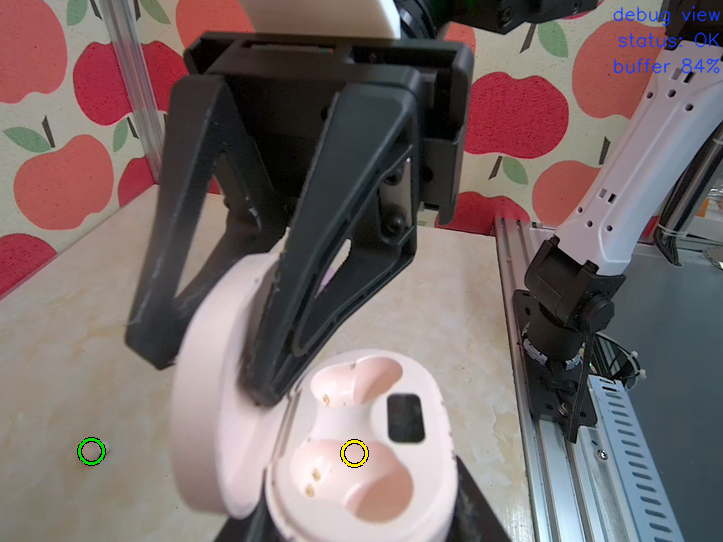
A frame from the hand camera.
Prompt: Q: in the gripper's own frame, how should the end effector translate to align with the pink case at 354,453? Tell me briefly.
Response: 0.002 meters left and 0.018 meters up, then it's aligned.

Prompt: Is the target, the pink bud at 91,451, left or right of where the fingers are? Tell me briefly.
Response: Left!

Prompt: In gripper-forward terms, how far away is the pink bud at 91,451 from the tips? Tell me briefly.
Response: Around 0.188 meters forward.

